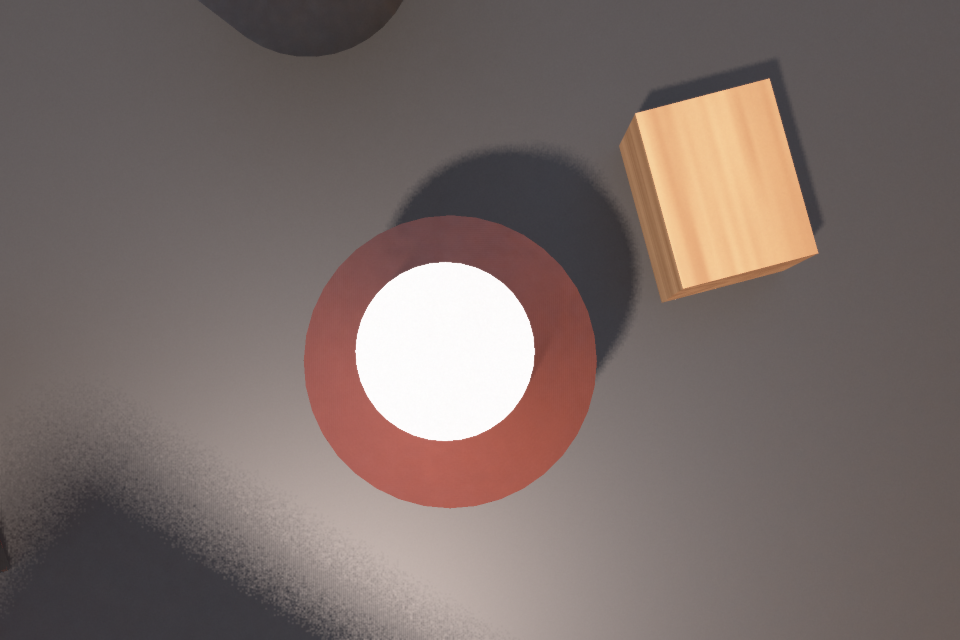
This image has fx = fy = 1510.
Input: How far is the block at pixel 716,190 from where the picture was taken (mm)?
Output: Approximately 347 millimetres.
Input: What's the range from the camera to the bottle at pixel 450,361 (mm)?
Output: Approximately 253 millimetres.
Input: Please determine whether the spot at pixel 626,170 is closer to the camera than the spot at pixel 494,293.
Output: No.
Input: how far is it the spot at pixel 290,90 to the spot at pixel 772,418
Report lengths in mm.
Output: Approximately 150 millimetres.
Input: Distance of the spot at pixel 361,279 from the lens (mm)?
Output: Approximately 284 millimetres.
